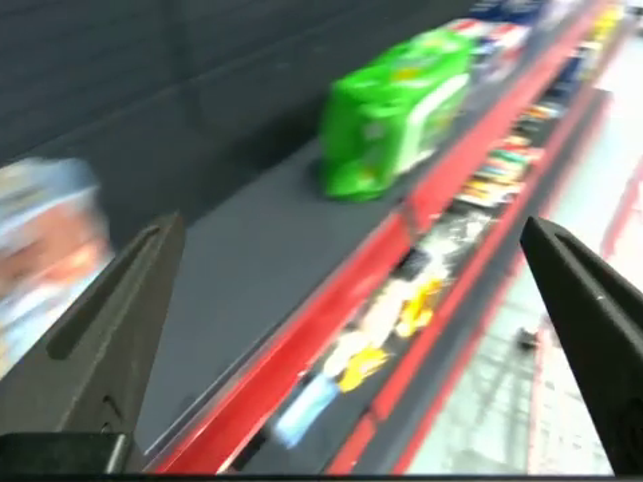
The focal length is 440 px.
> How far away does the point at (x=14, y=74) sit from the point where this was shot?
about 41.5 cm
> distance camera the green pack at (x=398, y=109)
about 36.4 cm
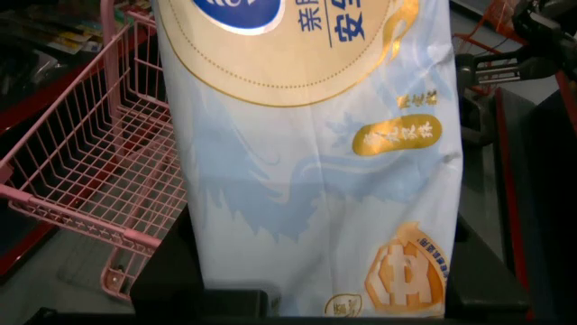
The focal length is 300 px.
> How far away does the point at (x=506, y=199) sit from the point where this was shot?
about 165.1 cm
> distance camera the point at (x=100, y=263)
about 110.9 cm
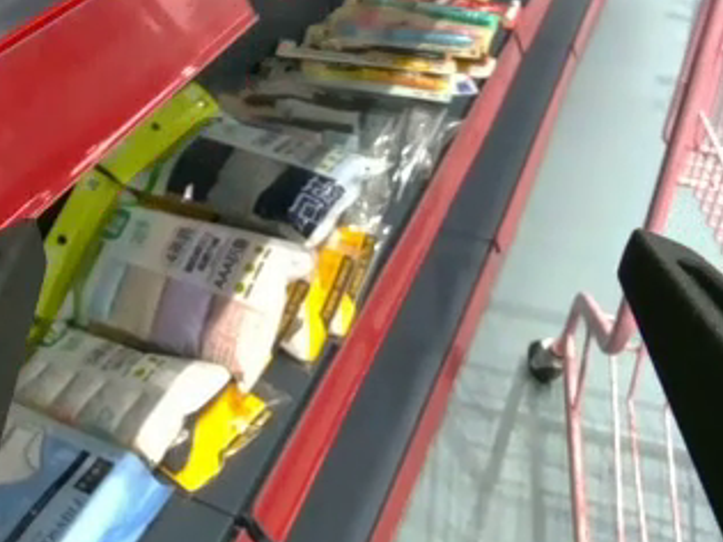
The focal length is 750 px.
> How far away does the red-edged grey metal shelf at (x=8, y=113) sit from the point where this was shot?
about 17.9 cm
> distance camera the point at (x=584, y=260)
about 154.2 cm
